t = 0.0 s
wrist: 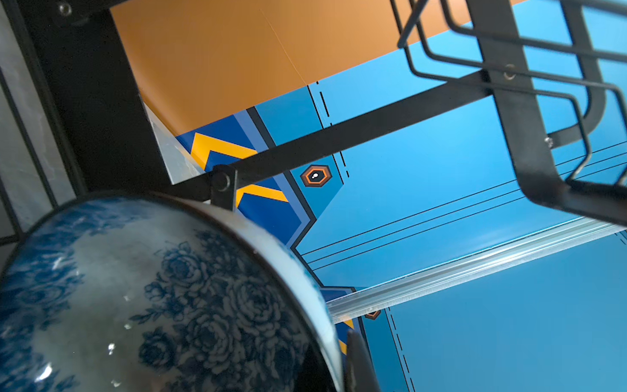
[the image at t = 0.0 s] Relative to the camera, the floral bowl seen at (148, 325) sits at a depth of 12.8 cm.
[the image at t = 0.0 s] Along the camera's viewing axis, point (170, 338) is 13.1 cm out.
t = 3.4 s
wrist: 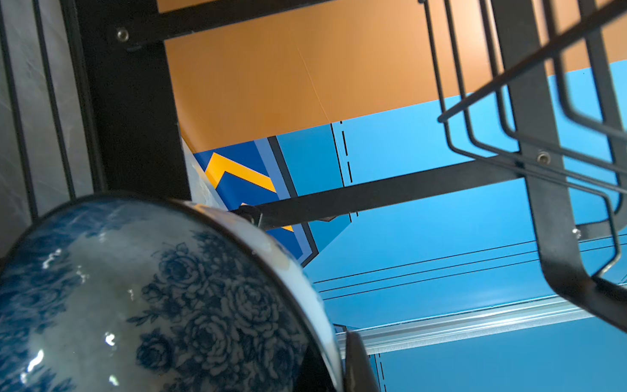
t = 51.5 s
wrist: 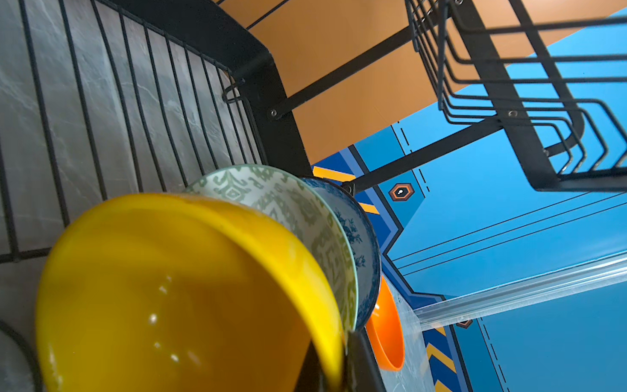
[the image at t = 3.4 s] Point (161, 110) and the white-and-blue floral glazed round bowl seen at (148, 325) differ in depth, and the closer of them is the white-and-blue floral glazed round bowl seen at (148, 325).
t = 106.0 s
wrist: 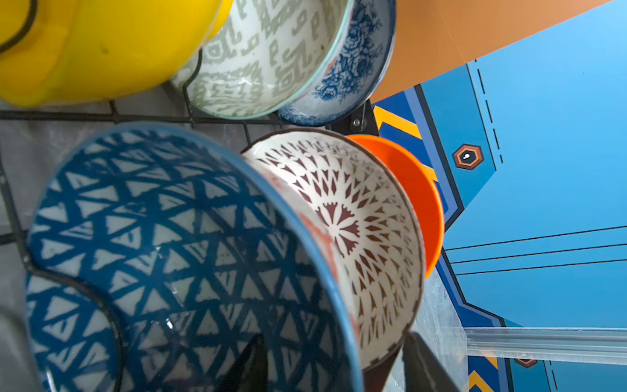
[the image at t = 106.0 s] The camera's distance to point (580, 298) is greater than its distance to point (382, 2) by 34.4 cm.
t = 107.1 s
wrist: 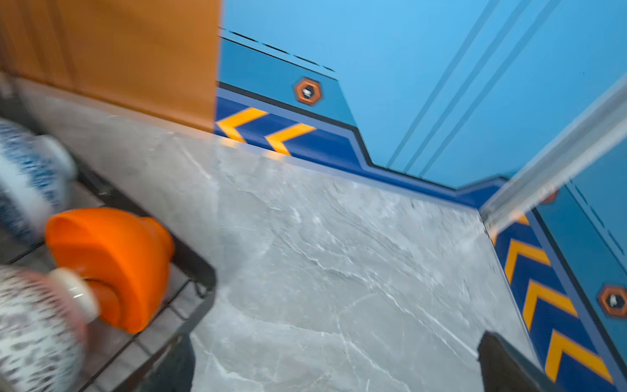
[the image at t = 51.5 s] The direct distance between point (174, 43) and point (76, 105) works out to 12.0 cm.
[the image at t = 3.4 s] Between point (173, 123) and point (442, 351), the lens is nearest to point (173, 123).
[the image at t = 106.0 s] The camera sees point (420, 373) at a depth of 7.7 cm.
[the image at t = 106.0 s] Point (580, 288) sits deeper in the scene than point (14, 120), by 38.7 cm.
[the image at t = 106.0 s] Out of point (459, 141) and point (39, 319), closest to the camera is point (39, 319).
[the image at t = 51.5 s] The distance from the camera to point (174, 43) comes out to 26.8 cm.
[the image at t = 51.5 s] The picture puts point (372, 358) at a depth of 8.3 cm.
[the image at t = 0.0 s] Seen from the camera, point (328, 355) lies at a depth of 7.0 cm.
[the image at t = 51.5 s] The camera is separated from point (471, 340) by 72.8 cm.
